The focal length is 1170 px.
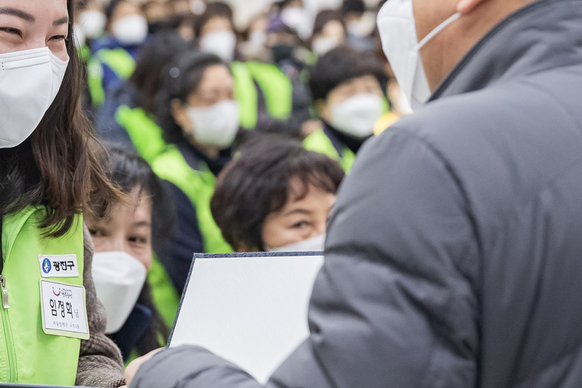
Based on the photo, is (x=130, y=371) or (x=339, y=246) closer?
(x=339, y=246)

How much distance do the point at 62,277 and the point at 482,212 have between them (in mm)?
637

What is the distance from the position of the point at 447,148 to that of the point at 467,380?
0.57 ft

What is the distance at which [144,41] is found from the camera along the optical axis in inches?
354

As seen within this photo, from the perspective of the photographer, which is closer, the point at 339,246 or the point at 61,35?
the point at 339,246

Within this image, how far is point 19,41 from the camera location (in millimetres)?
1316

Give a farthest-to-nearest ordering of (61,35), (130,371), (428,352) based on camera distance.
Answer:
(61,35) > (130,371) > (428,352)

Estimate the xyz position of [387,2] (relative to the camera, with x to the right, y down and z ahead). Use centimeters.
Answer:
(10, -20, 126)

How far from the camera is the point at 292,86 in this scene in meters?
6.69

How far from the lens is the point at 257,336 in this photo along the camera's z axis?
47.4 inches

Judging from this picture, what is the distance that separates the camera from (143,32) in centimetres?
922

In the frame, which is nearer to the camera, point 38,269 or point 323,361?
point 323,361

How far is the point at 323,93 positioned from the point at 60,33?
128 inches

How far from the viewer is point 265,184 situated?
279 centimetres

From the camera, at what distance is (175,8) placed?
33.1 feet

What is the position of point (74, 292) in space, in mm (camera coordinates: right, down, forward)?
(-259, 118, 1378)

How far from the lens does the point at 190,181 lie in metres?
3.65

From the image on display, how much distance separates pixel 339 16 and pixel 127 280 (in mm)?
6678

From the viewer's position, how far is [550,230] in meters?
0.90

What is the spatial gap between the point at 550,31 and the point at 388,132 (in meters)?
0.17

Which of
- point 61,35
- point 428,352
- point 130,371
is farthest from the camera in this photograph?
point 61,35

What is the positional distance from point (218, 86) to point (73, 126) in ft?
9.20

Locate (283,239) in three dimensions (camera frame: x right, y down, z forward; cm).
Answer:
(-2, 11, 278)
